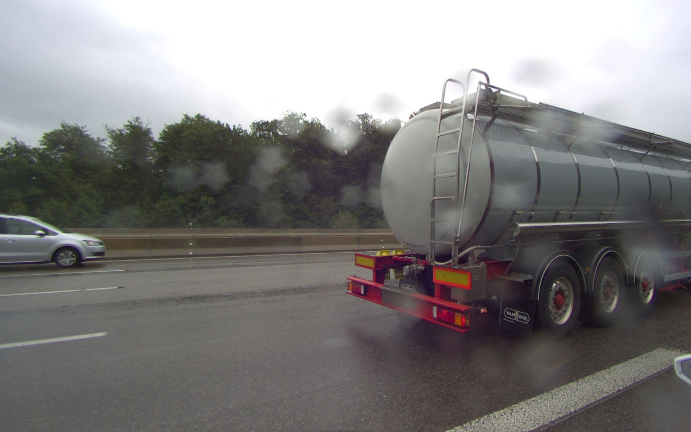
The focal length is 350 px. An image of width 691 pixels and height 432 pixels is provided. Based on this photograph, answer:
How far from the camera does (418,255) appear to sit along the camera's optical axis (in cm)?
413

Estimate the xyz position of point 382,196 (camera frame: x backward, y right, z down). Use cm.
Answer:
(-488, 48, -30)

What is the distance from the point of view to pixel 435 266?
392 cm

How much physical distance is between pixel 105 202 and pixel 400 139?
7458 centimetres

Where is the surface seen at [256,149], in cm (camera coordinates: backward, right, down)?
(-6412, -1652, -1207)

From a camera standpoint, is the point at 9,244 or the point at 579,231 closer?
the point at 579,231

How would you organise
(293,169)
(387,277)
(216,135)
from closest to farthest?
(387,277)
(216,135)
(293,169)

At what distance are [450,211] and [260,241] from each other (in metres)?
14.5

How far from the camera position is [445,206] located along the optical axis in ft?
13.9

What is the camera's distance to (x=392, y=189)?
4.70 metres

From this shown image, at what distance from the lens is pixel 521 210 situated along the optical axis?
4.68 metres

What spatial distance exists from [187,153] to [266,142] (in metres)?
14.7

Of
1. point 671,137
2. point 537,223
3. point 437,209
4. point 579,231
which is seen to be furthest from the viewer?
point 671,137

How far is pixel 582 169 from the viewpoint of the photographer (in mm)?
5435

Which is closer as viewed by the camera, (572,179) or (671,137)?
(572,179)

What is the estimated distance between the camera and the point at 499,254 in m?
4.66

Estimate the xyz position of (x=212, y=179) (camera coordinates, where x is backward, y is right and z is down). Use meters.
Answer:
(-71.85, -27.49, -7.64)

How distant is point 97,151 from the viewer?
77.3 meters

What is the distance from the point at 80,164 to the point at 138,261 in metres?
70.2

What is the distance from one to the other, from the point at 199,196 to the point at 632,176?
6285 centimetres

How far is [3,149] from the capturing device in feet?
181

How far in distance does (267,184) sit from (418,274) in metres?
71.7

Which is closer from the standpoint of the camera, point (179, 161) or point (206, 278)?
point (206, 278)
